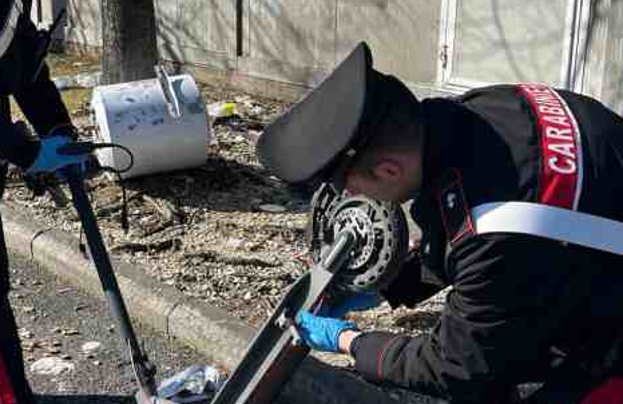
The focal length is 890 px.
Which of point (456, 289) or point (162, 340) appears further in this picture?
point (162, 340)

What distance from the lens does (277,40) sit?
9329 mm

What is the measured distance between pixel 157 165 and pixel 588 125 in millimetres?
3944

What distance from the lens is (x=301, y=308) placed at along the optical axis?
7.76ft

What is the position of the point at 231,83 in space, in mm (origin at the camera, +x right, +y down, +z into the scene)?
(-886, -1317, 9825)

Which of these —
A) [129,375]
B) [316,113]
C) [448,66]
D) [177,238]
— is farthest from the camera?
[448,66]

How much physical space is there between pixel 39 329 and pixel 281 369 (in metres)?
2.21

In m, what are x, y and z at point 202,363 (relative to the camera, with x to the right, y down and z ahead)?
(-0.50, 0.74, 4.07)

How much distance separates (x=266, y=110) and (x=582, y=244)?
6.81m

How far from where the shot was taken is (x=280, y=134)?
1.98 meters

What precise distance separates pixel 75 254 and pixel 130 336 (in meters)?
1.98

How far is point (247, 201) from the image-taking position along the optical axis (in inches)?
227

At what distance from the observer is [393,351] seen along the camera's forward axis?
2133 mm

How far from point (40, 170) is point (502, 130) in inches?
66.0

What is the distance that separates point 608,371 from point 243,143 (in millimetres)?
4998

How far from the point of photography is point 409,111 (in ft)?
6.29

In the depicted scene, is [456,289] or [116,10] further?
[116,10]

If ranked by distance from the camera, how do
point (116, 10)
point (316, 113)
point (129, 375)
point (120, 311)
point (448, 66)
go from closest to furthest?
point (316, 113) < point (120, 311) < point (129, 375) < point (116, 10) < point (448, 66)

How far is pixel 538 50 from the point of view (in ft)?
23.5

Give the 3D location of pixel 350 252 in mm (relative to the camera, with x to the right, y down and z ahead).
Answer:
(97, 124, 2198)

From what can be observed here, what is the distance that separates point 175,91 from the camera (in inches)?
224

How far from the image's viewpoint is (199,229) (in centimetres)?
530

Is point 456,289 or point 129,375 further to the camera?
point 129,375
